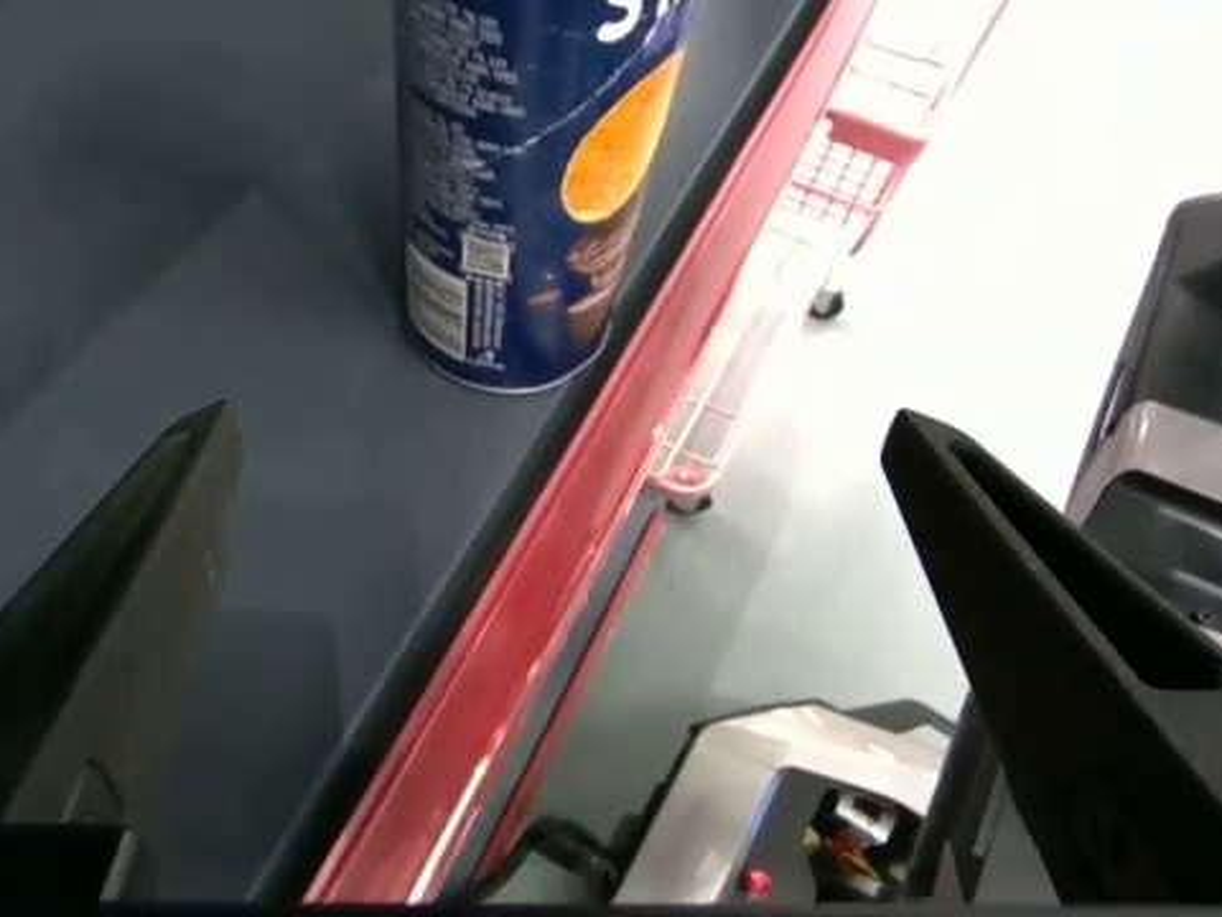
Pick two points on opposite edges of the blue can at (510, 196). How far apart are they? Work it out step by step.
Real size: about 5.9 cm
Edge pixels: (406, 196), (640, 196)
Size in pixels = 640 - 406 = 234 px
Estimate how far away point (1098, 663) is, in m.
0.082
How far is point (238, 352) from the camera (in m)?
0.257
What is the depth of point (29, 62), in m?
0.320
